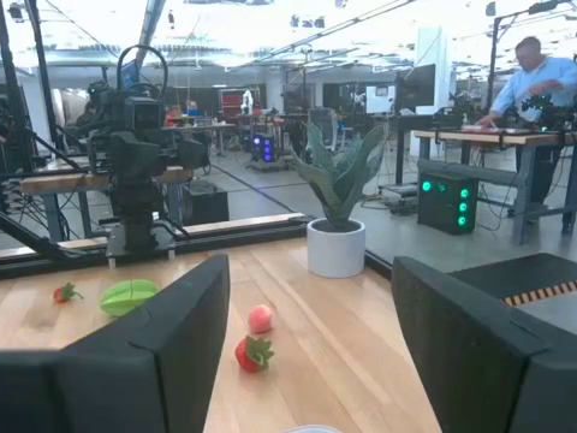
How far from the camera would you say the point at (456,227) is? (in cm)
Around 362.1 centimeters.
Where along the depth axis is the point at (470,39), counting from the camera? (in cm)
Maybe 465.2 centimeters.
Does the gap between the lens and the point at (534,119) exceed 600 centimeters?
No
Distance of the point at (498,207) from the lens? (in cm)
About 364.5 centimeters from the camera.
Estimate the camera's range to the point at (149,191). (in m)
The depth is 0.693 meters.
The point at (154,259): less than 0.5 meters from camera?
No
